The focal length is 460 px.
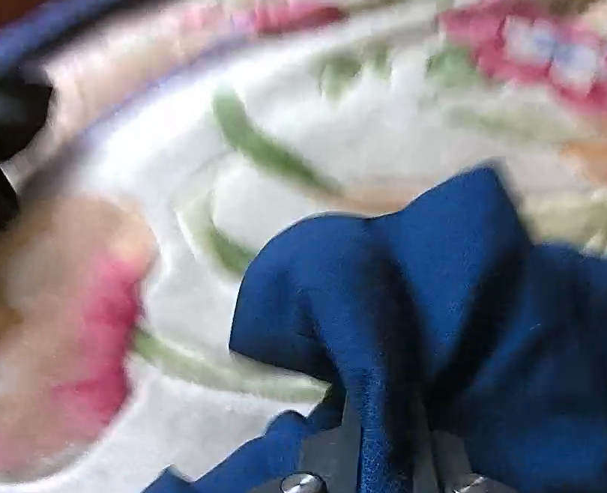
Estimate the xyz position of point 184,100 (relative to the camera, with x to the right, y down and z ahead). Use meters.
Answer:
(-0.085, -0.102, 0.306)

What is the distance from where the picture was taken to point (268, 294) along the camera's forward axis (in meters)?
0.137

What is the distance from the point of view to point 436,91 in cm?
29.8

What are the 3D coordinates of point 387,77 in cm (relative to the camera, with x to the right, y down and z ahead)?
(5.6, -12.0, 30.8)

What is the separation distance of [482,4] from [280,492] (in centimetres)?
45.3

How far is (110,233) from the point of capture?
0.240 m

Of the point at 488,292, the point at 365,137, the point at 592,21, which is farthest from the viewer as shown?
the point at 592,21

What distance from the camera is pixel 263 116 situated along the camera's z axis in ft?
0.944

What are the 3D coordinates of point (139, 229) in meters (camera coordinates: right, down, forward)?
(-0.090, -0.010, 0.241)

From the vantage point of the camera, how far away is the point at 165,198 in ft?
0.829

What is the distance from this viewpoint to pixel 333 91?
0.982 ft

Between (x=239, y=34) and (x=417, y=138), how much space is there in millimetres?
188

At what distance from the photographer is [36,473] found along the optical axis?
16.7 centimetres

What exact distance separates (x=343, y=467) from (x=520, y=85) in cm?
31.7

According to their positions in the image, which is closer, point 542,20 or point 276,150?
point 276,150

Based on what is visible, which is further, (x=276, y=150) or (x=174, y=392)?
(x=276, y=150)

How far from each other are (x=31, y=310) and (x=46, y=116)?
0.546 ft

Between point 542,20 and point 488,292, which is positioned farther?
point 542,20

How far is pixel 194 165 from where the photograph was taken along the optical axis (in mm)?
266

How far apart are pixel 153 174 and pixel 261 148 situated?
66 millimetres

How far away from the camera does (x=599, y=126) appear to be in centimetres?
28.0

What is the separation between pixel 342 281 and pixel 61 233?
0.643ft

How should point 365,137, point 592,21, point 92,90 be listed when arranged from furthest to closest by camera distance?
1. point 592,21
2. point 92,90
3. point 365,137
